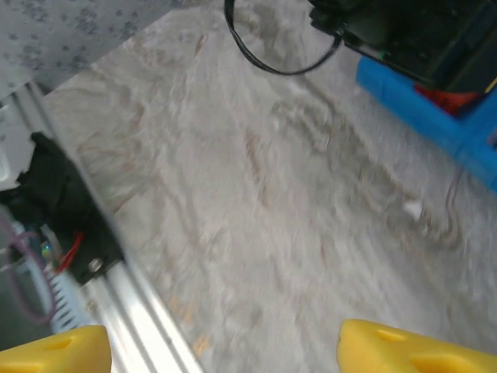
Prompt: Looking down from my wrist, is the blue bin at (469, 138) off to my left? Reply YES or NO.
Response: NO

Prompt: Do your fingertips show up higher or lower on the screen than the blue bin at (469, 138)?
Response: lower

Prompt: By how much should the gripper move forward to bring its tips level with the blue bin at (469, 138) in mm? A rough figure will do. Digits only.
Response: 278

